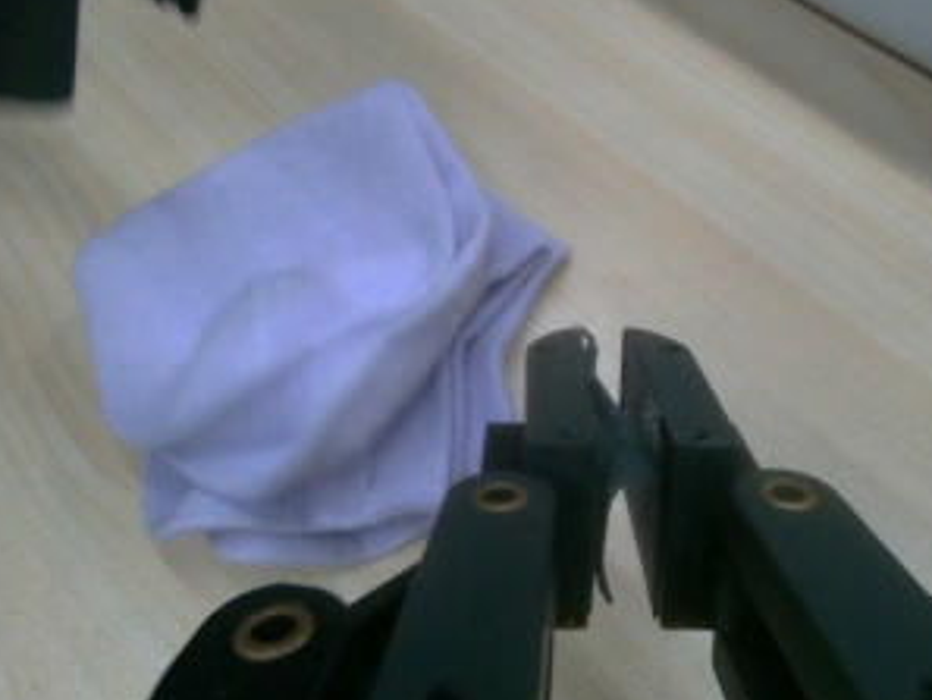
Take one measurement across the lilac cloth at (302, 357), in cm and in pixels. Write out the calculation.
Physical span ≈ 9.7 cm
Opposite edges: (140, 449), (534, 227)
Span in the image = √((534 − 140)² + (449 − 227)²) = 452 px
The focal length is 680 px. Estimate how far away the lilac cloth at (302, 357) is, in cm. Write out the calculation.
Distance = focal length × physical span ÷ span in the image = 680 × 9.7 ÷ 452 = 14.6 cm
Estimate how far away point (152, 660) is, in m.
0.130
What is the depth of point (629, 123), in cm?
18.1
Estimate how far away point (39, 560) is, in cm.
14.1
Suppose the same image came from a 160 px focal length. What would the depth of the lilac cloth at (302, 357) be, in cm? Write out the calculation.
Distance = focal length × physical span ÷ span in the image = 160 × 9.7 ÷ 452 = 3.4 cm
